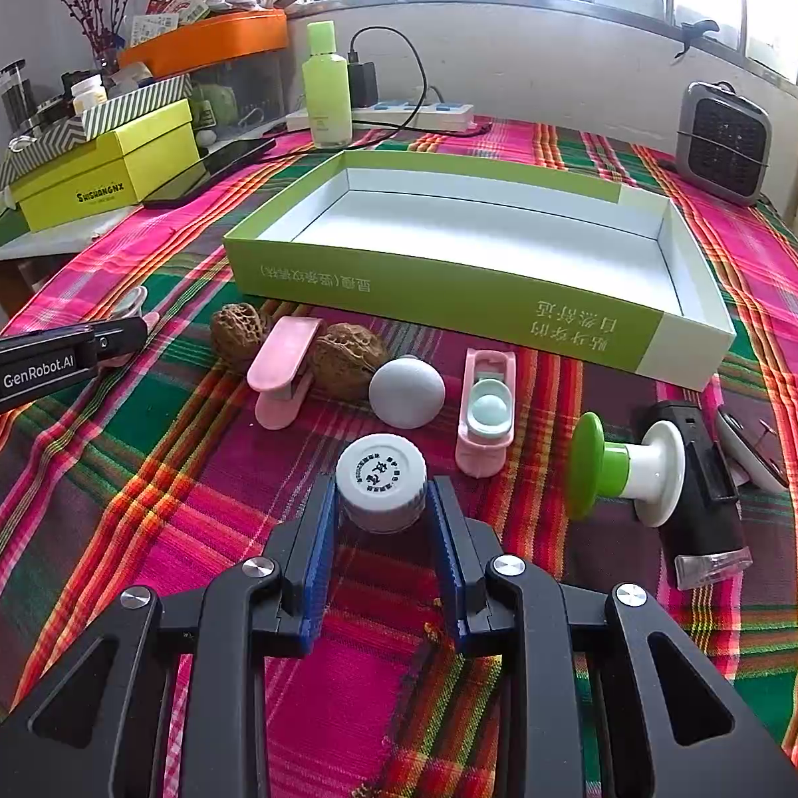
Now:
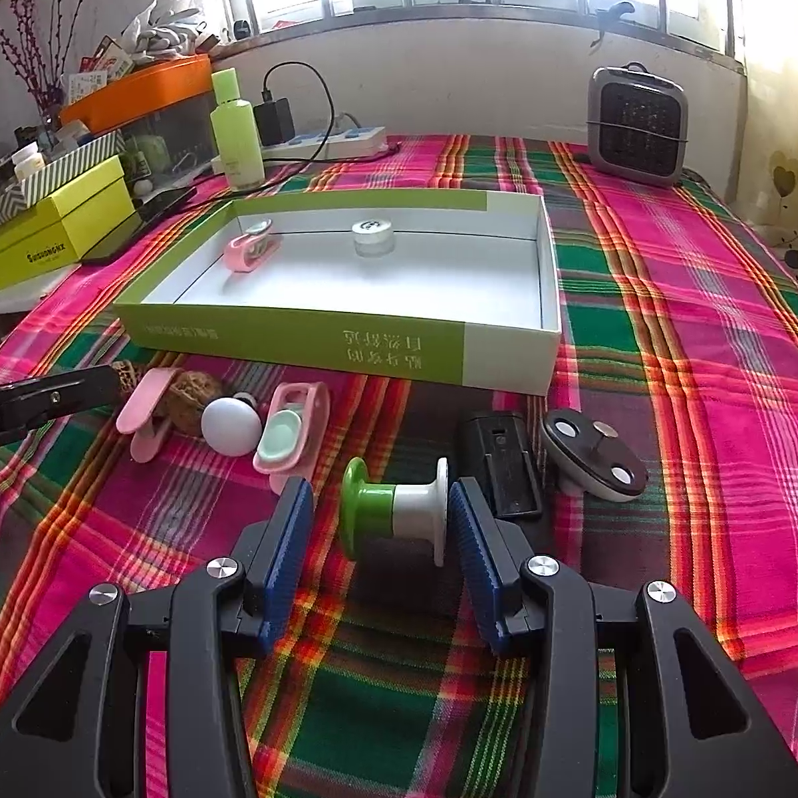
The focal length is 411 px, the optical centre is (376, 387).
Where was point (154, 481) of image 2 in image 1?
[290, 453]
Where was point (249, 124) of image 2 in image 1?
[342, 80]
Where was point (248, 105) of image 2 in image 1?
[343, 61]
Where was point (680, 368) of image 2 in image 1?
[788, 381]
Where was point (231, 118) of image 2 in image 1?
[325, 71]
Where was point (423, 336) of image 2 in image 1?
[619, 318]
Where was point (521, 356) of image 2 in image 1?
[694, 351]
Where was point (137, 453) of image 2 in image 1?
[265, 418]
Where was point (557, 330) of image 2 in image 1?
[729, 331]
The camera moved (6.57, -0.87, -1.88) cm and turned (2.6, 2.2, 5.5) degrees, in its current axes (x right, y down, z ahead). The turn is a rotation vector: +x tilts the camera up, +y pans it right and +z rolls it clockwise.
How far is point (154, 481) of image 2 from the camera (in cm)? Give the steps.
In image 1: (290, 453)
Lens distortion: too large to triangulate
Estimated depth ≈ 16.2 cm
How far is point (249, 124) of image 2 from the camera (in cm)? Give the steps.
In image 1: (342, 80)
Lens distortion: too large to triangulate
Estimated depth ≈ 38.3 cm
